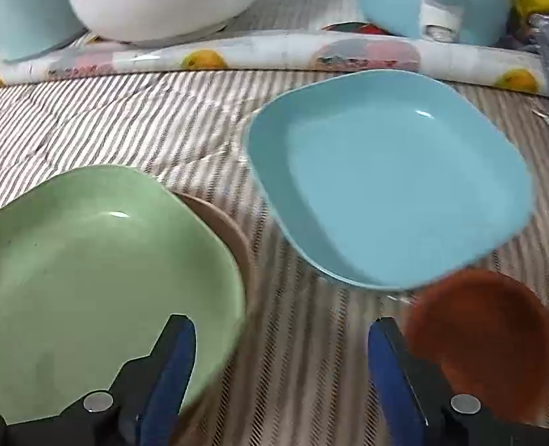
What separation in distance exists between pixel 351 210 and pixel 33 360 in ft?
0.584

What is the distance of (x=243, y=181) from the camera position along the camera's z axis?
0.234m

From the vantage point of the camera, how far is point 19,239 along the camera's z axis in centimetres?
18.4

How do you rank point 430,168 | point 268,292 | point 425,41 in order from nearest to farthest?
1. point 268,292
2. point 430,168
3. point 425,41

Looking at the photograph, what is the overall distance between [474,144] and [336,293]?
0.123 metres

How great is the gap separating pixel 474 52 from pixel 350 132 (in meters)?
0.130

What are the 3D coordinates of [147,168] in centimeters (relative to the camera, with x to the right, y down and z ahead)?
(-8.1, -3.5, 24.7)

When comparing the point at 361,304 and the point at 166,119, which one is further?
the point at 166,119

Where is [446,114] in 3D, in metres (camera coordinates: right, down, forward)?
(0.107, -0.068, 0.230)

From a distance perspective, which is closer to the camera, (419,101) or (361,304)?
(361,304)

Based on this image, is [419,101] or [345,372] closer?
[345,372]

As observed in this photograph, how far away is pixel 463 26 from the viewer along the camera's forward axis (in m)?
0.271

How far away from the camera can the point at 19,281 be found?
0.181 m

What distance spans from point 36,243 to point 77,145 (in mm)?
107

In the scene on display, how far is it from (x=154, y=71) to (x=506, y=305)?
30.2cm

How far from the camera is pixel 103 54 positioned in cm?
30.8

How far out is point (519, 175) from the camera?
0.618 ft

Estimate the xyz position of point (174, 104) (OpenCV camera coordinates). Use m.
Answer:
(-0.074, -0.088, 0.284)

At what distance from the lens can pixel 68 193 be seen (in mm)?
195

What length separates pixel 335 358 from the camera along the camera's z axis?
0.171m

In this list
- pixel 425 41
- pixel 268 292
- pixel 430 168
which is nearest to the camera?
pixel 268 292

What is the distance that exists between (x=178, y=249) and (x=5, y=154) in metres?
0.212

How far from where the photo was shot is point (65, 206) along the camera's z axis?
197 millimetres
